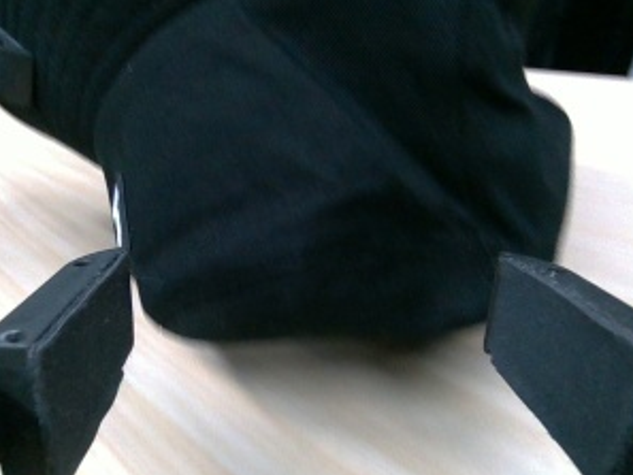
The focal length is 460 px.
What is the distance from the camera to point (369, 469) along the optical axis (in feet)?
0.542

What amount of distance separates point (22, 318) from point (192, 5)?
0.116m

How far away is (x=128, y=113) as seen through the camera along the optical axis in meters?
0.160

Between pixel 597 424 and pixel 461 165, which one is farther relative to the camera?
pixel 461 165

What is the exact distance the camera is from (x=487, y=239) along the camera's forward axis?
0.172 meters

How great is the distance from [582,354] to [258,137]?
10.4cm

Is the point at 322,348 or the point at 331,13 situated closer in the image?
the point at 331,13

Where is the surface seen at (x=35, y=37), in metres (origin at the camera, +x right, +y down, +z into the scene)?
(-0.114, -0.081, 0.175)

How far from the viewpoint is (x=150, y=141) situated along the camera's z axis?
0.511ft

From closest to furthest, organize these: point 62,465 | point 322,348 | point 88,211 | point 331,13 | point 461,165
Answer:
point 62,465
point 331,13
point 461,165
point 322,348
point 88,211

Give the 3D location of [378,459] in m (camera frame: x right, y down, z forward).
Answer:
(0.022, 0.079, 0.168)

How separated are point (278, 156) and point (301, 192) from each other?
0.54 inches

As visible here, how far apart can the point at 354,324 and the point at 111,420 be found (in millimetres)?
108

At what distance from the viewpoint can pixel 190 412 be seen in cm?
18.5

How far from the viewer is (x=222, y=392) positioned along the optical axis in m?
0.193

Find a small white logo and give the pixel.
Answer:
(116, 209)

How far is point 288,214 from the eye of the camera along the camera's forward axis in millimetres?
147

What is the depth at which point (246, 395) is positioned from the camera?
19.2 centimetres
